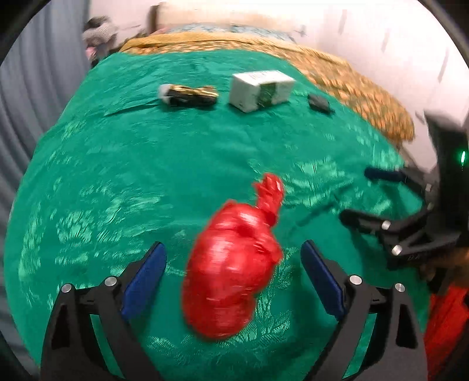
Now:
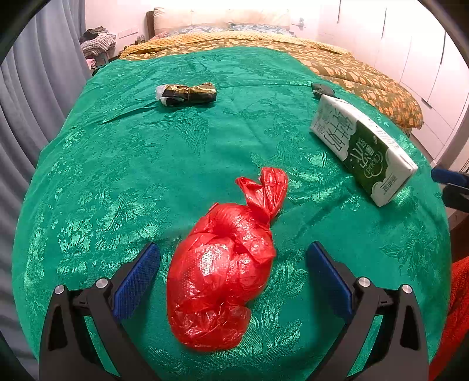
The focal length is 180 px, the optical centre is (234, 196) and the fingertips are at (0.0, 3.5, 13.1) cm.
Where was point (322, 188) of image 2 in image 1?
[312, 194]
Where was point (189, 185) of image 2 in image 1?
[191, 185]
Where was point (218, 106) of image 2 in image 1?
[219, 110]
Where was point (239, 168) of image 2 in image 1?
[237, 171]
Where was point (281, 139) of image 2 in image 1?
[276, 147]
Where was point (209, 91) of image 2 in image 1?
[211, 95]
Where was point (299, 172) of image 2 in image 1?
[292, 178]
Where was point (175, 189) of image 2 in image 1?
[177, 187]
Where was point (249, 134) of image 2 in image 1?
[248, 140]
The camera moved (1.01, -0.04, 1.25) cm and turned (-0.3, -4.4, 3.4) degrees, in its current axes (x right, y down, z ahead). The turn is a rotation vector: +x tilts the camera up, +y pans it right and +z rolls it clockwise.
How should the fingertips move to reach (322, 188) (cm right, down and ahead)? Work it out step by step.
Same point in image 1: (312, 194)
Lens distortion: small
Without the rotation = (312, 194) rotated by (0.3, 4.4, -3.4) degrees = (329, 188)
Parallax in x = 329 - 322 = 7 px, too small to triangulate
Depth by eye ≈ 13.8 cm
Right of the camera ≈ 7.4 cm
Down from the camera ≈ -0.7 cm
Offset = (right, down, depth) - fingertips = (7.4, -0.7, 13.8) - (0.0, 3.5, 13.1) = (7.4, -4.2, 0.7) cm
Would the fingertips close on that exact spot? no
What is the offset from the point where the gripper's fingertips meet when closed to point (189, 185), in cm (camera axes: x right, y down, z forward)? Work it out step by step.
Same point in image 1: (191, 185)
Lens distortion: small
Without the rotation = (191, 185) rotated by (0.3, 4.4, -3.4) degrees = (205, 186)
Parallax in x = 205 - 189 = 16 px
Pixels from centre = 205 - 234 = -29 px
Depth = (focal length × move right - pixels from centre × move ahead) / parallax = (180 × 1.01 - (-29) × 1.25) / 16 = (181.8 - (-36.25)) / 16 = 218.05 / 16 = 13.6 cm
Right of the camera = (x - centre x) × depth / focal length = (189 - 234) × 13.6 / 180 = -3.4 cm
Down from the camera = (y - centre y) × depth / focal length = (185 - 196) × 13.6 / 180 = -0.8 cm
Offset = (right, down, depth) - fingertips = (-3.4, -0.8, 13.6) - (0.0, 3.5, 13.1) = (-3.4, -4.3, 0.5) cm
Would the fingertips close on that exact spot? no
